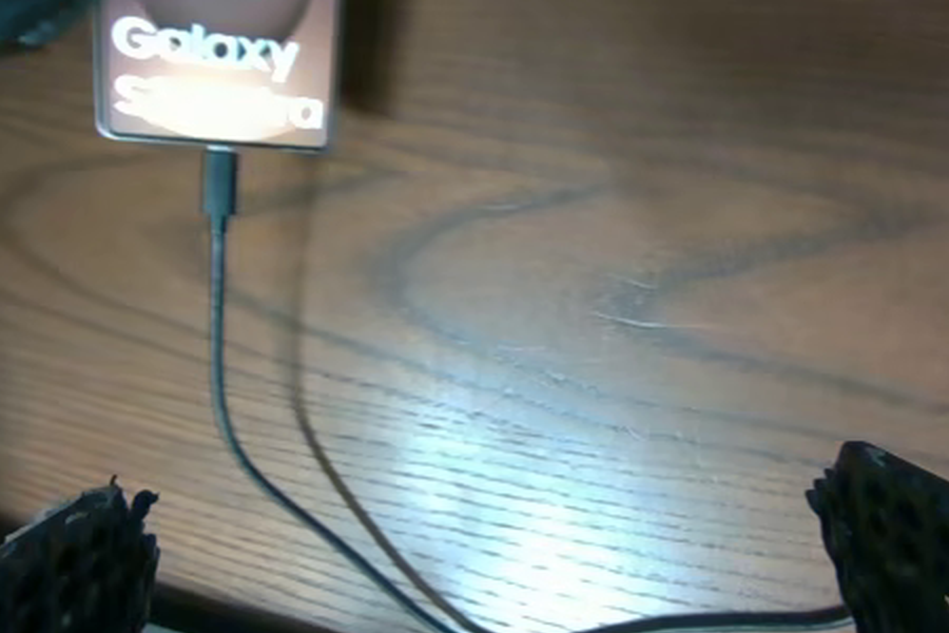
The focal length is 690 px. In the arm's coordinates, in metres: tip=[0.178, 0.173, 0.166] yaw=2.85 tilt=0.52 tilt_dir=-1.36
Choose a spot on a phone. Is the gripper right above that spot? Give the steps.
Phone: pixel (218, 15)
Where the gripper would land: (581, 378)
Offset right in the image ~ -0.112 m
Offset up in the image ~ 0.124 m
Image right, in the arm's axes = (cos(yaw), sin(yaw)) = (cos(2.85), sin(2.85)) = (-0.958, 0.287)
Image up, in the arm's axes = (-sin(yaw), cos(yaw)) = (-0.287, -0.958)
Move = offset right * image right + offset up * image up = -0.112 * (-0.958, 0.287) + 0.124 * (-0.287, -0.958) = (0.072, -0.151) m
Goal = tip + move = (0.178, 0.173) + (0.072, -0.151) = (0.250, 0.022) m
Distance to move = sqrt(0.072**2 + (-0.151)**2) = 0.167 m
Lined up (within 0.02 m)? 0.167 >= 0.02, so no
